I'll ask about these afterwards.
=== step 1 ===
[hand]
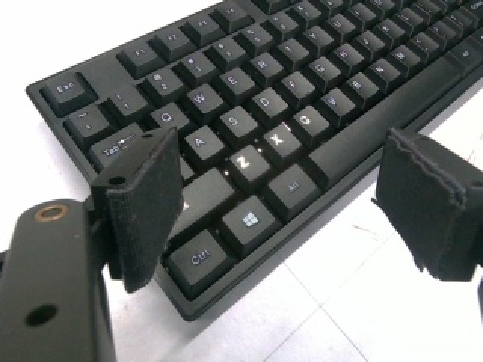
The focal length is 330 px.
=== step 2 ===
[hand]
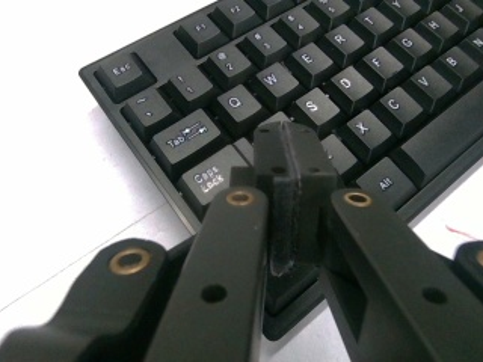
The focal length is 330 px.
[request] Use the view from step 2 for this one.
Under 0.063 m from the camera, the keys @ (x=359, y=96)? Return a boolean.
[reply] False
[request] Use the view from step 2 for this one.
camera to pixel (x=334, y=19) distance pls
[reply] Its depth is about 0.143 m.
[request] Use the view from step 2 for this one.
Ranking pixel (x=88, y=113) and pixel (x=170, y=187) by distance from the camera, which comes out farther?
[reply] It's pixel (x=88, y=113).
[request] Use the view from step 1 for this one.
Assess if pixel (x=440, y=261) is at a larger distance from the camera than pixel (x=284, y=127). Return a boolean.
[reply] False
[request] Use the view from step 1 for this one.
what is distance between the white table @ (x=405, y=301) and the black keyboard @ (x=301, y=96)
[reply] They're about 0.102 m apart.
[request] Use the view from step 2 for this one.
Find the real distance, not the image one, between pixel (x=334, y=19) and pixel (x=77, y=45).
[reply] Roughly 0.122 m in a straight line.
